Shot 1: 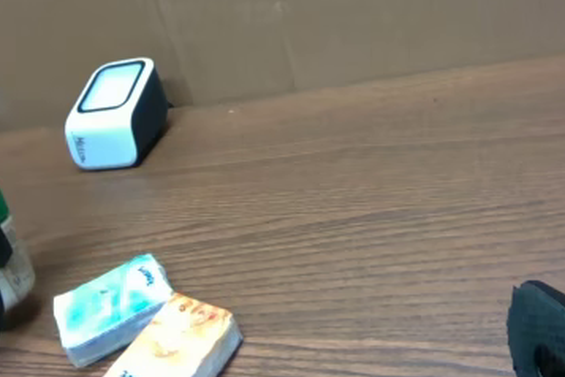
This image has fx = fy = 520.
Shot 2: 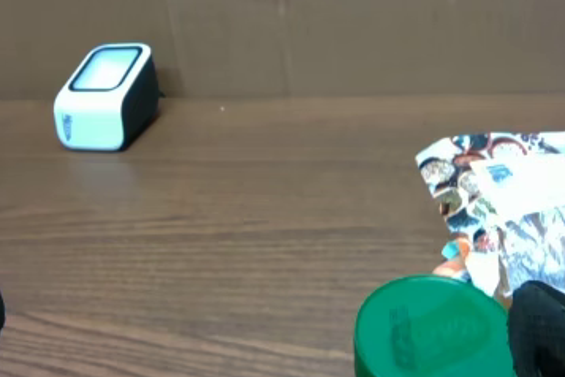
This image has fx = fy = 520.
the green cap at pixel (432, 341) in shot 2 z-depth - 8 inches.
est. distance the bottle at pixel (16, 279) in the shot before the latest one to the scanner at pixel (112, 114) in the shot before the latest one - 9 inches.
